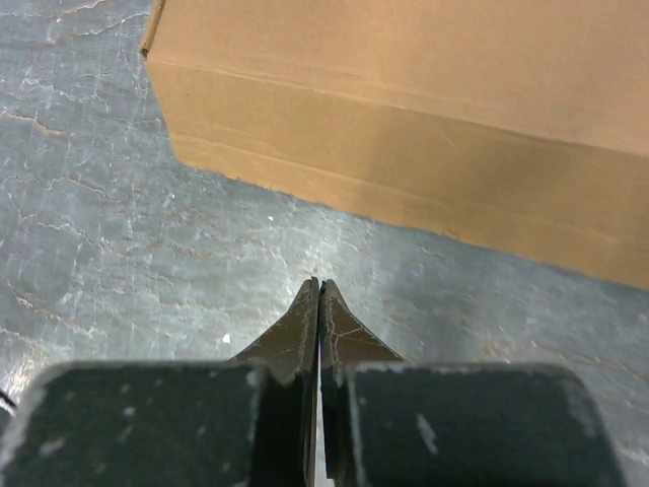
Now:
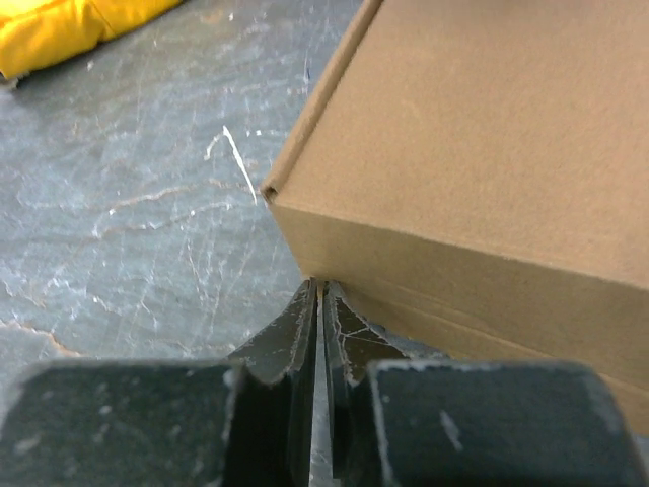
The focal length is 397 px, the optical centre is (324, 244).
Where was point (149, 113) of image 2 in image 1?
out of view
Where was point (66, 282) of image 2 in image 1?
[36, 81]
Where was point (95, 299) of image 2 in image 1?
[61, 93]
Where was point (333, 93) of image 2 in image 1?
out of view
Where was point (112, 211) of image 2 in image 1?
[58, 19]
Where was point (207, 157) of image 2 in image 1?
out of view
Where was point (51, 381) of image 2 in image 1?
on the gripper
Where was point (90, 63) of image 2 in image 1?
out of view
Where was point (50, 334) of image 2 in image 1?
[34, 119]
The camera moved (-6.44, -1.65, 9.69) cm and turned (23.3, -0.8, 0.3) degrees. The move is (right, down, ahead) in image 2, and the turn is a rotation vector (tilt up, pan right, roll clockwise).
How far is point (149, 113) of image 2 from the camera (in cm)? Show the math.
Same point in image 1: out of view, so can't triangulate
Depth by eye ≈ 28.0 cm
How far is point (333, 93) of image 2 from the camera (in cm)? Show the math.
Same point in image 1: out of view, so can't triangulate
Depth by eye ≈ 13.2 cm
